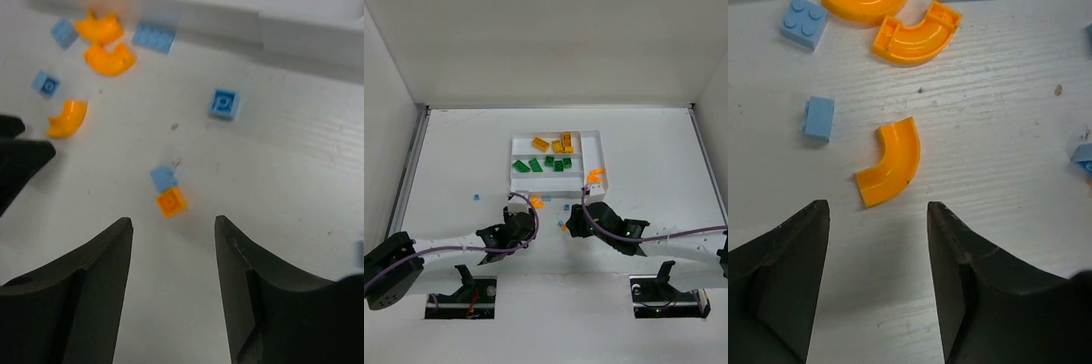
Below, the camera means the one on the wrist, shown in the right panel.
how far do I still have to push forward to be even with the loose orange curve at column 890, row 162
The loose orange curve at column 890, row 162 is 0.023 m ahead.

